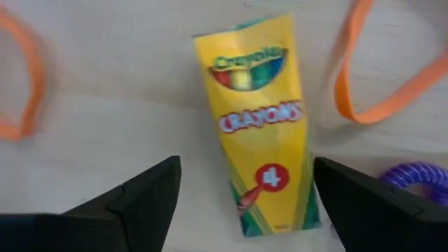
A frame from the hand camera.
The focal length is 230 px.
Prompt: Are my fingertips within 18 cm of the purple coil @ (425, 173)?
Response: yes

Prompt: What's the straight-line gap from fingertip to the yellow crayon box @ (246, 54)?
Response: My estimate: 5.4 cm.

